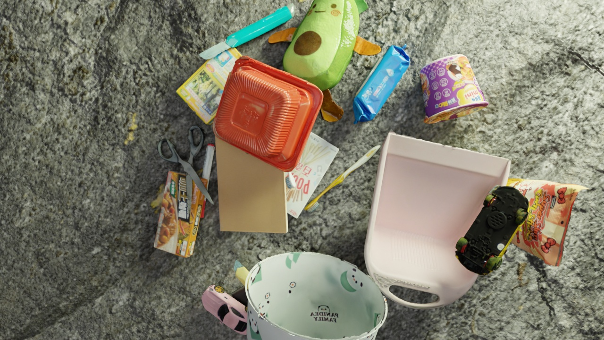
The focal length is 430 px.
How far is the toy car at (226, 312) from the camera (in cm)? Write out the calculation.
Endpoints: (241, 287), (242, 334)
Real span ~ 9.2 cm
Span in pixels = sqrt((242 - 241)**2 + (334 - 287)**2) = 47 px
Distance from the camera = focal length * real span / span in pixels = 430 * 9.2 / 47 = 84.2 cm
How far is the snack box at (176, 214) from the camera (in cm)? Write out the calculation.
Endpoints: (183, 174), (167, 252)
Real span ~ 15.4 cm
Span in pixels = sqrt((183 - 167)**2 + (252 - 174)**2) = 80 px
Distance from the camera = focal length * real span / span in pixels = 430 * 15.4 / 80 = 82.8 cm
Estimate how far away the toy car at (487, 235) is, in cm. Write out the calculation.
Endpoints: (518, 190), (467, 269)
Real span ~ 15.4 cm
Span in pixels = sqrt((518 - 467)**2 + (269 - 190)**2) = 94 px
Distance from the camera = focal length * real span / span in pixels = 430 * 15.4 / 94 = 70.4 cm
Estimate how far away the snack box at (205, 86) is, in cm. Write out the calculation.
Endpoints: (189, 107), (241, 54)
Real span ~ 14.1 cm
Span in pixels = sqrt((241 - 189)**2 + (107 - 54)**2) = 74 px
Distance from the camera = focal length * real span / span in pixels = 430 * 14.1 / 74 = 81.9 cm
